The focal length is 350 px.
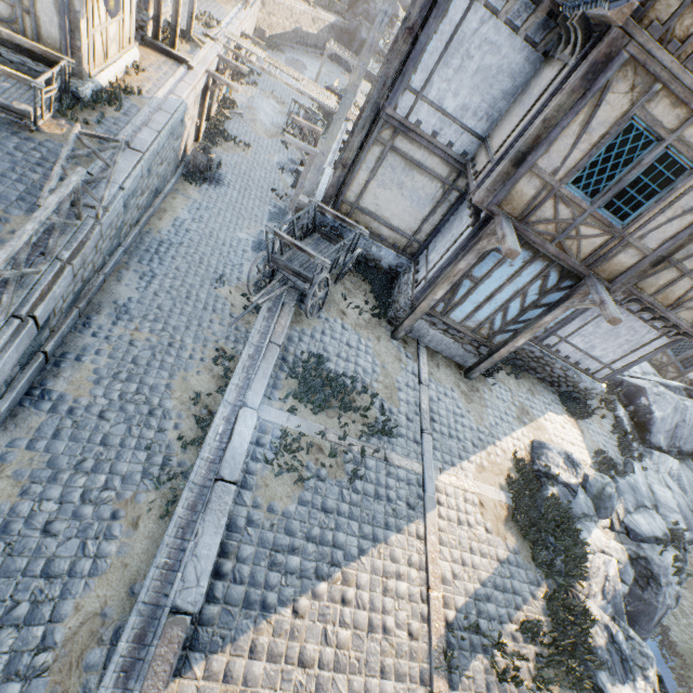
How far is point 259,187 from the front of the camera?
17.3 m

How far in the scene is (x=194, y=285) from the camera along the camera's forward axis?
10305 millimetres

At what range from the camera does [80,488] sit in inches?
216

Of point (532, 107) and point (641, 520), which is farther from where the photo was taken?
point (641, 520)

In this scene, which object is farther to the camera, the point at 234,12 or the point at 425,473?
the point at 234,12

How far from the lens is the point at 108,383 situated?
6938 millimetres

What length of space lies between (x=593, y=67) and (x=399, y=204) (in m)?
4.92

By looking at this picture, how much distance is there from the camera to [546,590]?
7062mm

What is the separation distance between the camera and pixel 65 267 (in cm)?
645

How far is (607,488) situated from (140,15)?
21.8 metres

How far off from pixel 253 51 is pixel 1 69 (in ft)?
47.6

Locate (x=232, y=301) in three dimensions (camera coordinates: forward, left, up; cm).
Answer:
(1057, 348, 137)

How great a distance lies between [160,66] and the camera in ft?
42.0

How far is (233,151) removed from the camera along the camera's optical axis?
1817 cm

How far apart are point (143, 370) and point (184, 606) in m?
4.77

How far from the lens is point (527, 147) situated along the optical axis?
638 centimetres

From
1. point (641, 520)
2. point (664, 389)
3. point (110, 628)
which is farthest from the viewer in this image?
point (664, 389)

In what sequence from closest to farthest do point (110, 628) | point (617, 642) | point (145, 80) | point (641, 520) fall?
point (110, 628)
point (617, 642)
point (641, 520)
point (145, 80)

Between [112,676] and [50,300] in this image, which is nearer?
[112,676]

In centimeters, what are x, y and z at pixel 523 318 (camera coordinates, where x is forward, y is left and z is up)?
(916, -468, 73)

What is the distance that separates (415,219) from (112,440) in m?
9.02

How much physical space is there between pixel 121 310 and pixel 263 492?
5.87 metres

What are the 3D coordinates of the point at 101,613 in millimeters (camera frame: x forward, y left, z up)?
(4621, 3271, -3560)
